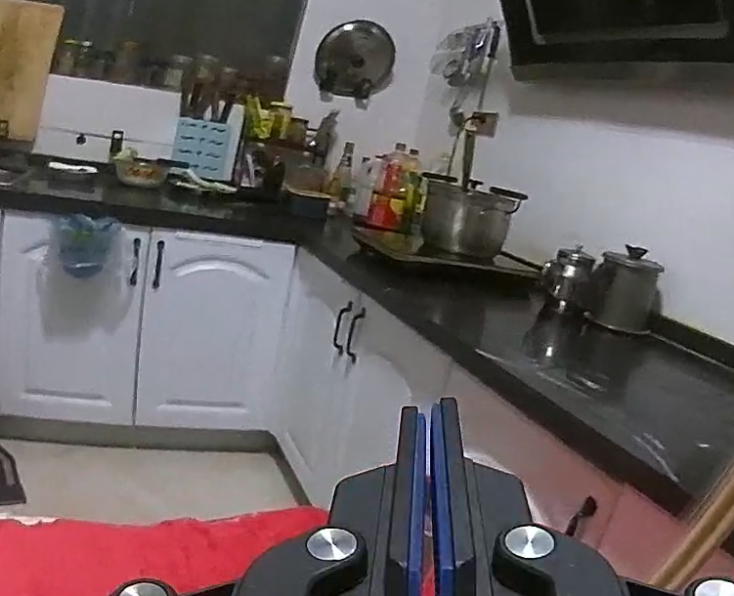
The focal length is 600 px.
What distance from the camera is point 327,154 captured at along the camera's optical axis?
211.2 centimetres

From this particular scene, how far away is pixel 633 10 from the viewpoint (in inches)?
44.70

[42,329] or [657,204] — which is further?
[42,329]

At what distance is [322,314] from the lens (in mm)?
1480

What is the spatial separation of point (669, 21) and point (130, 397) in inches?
65.68

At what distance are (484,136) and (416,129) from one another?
0.417 metres

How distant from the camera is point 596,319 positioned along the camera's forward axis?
118.4cm

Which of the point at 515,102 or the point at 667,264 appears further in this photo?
the point at 515,102

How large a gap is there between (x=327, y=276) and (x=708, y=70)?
99.1cm

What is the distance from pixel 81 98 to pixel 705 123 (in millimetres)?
1861

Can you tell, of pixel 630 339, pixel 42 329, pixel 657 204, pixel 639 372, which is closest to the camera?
pixel 639 372

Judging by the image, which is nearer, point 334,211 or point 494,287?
point 494,287

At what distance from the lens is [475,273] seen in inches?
52.25

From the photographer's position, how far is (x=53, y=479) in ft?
4.672

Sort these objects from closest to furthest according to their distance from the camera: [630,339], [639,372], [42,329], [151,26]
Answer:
[639,372], [630,339], [42,329], [151,26]

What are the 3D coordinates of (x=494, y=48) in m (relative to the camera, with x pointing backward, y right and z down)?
(-1.871, 0.417, -0.840)

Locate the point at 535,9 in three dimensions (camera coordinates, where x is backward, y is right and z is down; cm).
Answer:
(-143.7, 43.9, -77.5)

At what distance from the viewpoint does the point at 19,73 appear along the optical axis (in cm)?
165.9

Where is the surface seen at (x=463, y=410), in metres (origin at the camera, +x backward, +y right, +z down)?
(-0.908, 0.147, 0.174)

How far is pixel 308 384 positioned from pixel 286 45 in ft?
4.179

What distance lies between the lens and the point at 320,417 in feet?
4.763

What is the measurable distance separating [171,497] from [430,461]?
5.207ft

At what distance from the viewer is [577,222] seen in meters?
1.472
